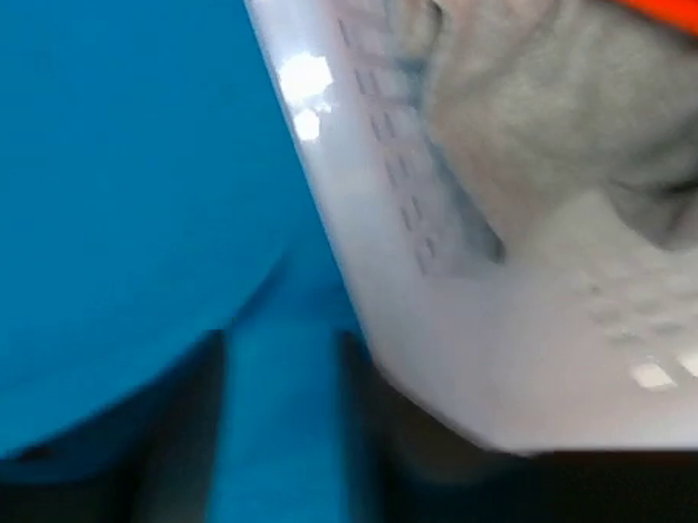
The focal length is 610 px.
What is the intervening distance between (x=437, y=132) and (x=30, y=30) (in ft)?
0.529

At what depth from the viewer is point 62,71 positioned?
22.3 centimetres

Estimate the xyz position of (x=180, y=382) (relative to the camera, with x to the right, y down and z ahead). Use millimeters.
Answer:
(-29, 21, 102)

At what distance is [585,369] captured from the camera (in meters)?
0.140

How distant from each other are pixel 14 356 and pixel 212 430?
17.7 centimetres

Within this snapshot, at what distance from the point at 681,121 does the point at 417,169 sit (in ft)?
0.260

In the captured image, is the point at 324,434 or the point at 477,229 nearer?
the point at 477,229

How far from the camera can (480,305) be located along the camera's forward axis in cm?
15.4

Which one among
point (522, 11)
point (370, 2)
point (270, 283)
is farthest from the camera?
point (270, 283)

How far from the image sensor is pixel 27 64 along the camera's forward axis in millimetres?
223

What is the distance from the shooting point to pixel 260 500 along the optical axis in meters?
0.251

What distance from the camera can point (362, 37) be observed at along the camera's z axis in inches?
5.47

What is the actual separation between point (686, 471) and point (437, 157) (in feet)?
0.467

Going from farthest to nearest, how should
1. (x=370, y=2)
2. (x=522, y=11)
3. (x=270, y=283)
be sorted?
(x=270, y=283) > (x=522, y=11) > (x=370, y=2)

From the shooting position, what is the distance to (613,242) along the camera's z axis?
0.569 feet

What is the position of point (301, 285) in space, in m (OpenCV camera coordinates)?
(-0.019, 0.009, 0.232)

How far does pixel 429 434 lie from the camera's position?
0.085 meters

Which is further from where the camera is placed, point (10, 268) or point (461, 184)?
point (10, 268)

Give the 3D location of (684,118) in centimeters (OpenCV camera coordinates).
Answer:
(9.1, -3.9, 17.1)

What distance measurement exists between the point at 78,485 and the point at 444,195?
0.438ft

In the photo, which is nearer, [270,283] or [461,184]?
[461,184]

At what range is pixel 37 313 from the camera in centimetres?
24.2

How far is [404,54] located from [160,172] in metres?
0.110
